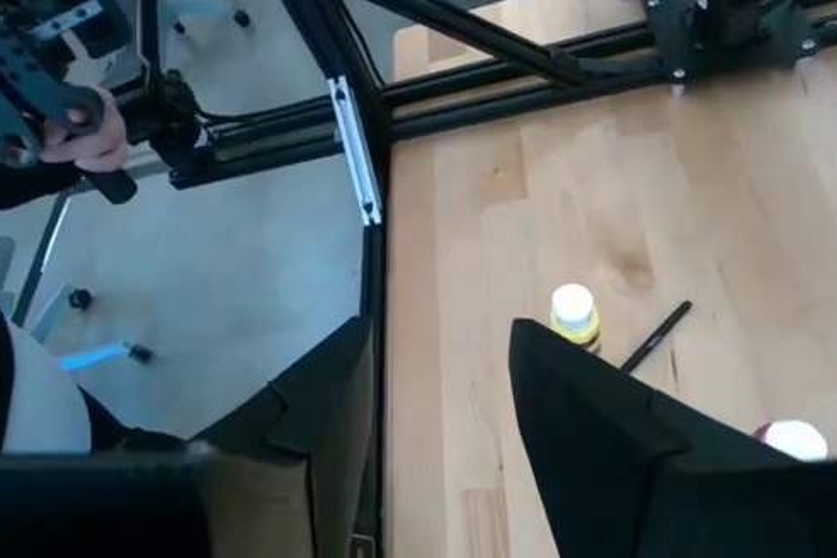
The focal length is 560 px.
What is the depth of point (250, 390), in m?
1.51
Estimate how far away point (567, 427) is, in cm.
7.9
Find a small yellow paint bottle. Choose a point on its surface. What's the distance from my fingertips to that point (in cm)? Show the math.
Where the fingertips would meet: at (449, 343), depth ~ 10.9 cm
Small yellow paint bottle: at (574, 313), depth ~ 36.6 cm
Forward = object depth - fingertip depth = 36.6 - 10.9 = 25.7 cm
Right of the fingertips ~ 10.8 cm
Down from the fingertips ~ 2.5 cm
Distance = sqrt(forward**2 + right**2 + down**2) = sqrt(25.7**2 + 10.8**2 + 2.5**2) = 28.0 cm
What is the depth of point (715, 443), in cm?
6.1
